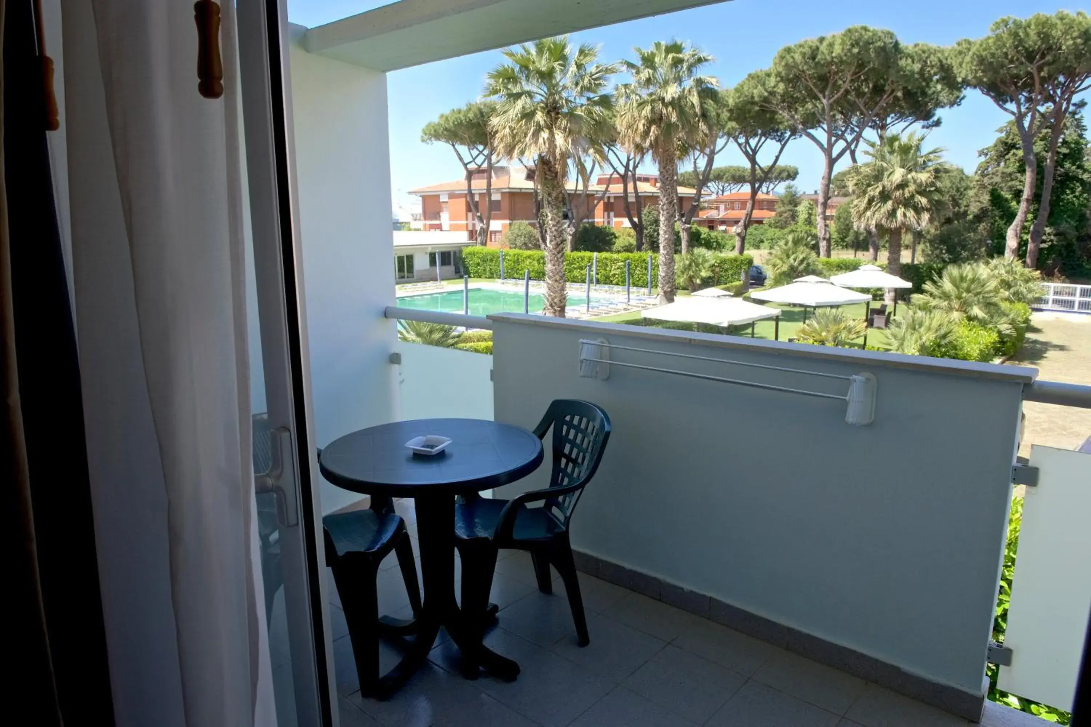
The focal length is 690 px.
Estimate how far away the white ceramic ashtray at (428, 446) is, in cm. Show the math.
Edge pixels: (405, 444), (450, 443)
True size ≈ 16.0 cm
Size in pixels = √((450 − 405)² + (444 − 443)²) = 45 px
Distance from the camera = focal length × true size / size in pixels = 690 × 16.0 / 45 = 245.3 cm
